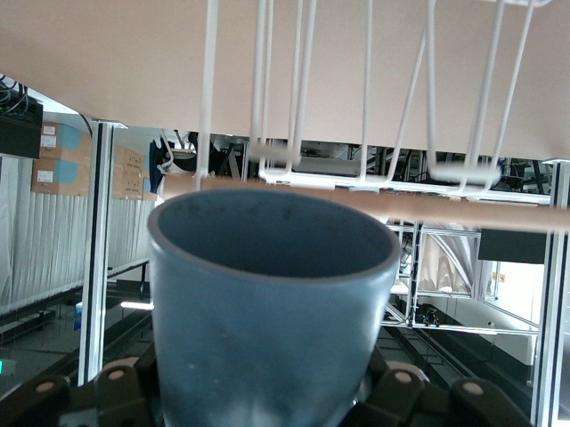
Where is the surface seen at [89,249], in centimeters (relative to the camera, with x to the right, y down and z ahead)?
(-46.6, 7.6, 80.6)

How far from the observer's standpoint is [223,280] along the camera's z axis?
78mm

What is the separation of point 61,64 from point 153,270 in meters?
0.529

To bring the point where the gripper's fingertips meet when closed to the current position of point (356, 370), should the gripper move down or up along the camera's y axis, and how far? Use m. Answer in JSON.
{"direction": "up", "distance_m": 0.018}

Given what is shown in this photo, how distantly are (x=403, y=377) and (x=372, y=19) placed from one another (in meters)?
0.310

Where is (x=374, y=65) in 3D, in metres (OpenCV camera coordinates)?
(0.103, -0.180, 0.407)

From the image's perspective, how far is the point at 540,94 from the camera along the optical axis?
0.452 m

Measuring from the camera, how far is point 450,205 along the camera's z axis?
0.175 m

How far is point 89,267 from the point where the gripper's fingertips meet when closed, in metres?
0.791

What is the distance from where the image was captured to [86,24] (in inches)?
14.20

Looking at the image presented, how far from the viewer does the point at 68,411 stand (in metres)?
0.100

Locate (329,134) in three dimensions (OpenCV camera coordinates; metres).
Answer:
(0.095, -0.187, 0.780)

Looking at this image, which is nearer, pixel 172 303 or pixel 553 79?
pixel 172 303

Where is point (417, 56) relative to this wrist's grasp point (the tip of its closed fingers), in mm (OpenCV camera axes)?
(150, -236, 206)

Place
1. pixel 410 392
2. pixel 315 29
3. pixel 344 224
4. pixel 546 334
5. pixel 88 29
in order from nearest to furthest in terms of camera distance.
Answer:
pixel 410 392
pixel 344 224
pixel 315 29
pixel 88 29
pixel 546 334

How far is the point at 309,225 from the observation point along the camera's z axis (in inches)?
5.21

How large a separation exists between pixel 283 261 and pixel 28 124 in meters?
0.819

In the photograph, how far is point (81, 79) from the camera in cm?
53.5

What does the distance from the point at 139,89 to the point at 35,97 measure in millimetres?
320

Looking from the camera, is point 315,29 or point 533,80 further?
point 533,80

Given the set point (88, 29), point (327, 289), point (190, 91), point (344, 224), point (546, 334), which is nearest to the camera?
point (327, 289)

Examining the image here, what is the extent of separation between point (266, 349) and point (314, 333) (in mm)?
12

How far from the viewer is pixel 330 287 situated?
0.080 meters

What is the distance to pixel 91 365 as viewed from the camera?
0.816 m

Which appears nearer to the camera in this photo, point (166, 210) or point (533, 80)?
point (166, 210)

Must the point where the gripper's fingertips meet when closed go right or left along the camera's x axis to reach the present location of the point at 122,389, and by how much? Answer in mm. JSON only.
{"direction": "left", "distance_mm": 39}

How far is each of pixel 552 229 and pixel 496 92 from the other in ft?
1.155
